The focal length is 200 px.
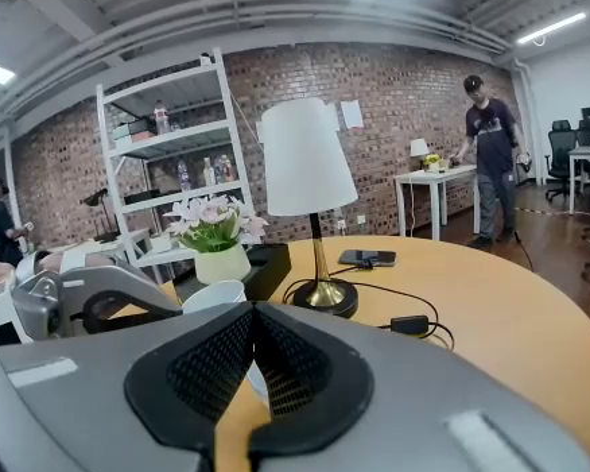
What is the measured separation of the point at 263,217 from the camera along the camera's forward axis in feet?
6.413

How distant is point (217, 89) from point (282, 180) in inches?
64.79

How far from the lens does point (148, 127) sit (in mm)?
1028

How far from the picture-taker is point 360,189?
209.6 cm

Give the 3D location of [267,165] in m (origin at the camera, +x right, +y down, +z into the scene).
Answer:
(-0.043, -0.115, 0.313)

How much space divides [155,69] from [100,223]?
5.684ft

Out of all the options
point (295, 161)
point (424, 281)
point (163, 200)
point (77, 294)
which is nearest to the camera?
point (77, 294)

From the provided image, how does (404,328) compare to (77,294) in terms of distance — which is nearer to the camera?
(77,294)

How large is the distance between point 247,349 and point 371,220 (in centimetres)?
229.2

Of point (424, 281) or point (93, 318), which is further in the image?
point (424, 281)

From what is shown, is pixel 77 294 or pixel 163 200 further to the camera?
pixel 163 200

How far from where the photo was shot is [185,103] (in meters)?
1.397

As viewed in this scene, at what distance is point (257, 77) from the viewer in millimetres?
1564

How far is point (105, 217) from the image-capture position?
1541 mm

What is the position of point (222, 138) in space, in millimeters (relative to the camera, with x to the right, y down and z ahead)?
(-599, -829, 1512)

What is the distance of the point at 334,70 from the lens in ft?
5.609

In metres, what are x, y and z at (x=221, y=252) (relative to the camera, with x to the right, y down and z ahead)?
(-0.147, 0.037, 0.395)

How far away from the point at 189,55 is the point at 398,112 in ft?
7.706

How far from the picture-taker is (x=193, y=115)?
4.995 feet

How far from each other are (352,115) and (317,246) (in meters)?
2.030

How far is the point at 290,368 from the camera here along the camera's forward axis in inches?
3.47

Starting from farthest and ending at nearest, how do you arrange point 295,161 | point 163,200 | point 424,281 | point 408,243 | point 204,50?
point 204,50, point 163,200, point 408,243, point 424,281, point 295,161

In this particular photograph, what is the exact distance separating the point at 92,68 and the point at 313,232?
2.791 meters
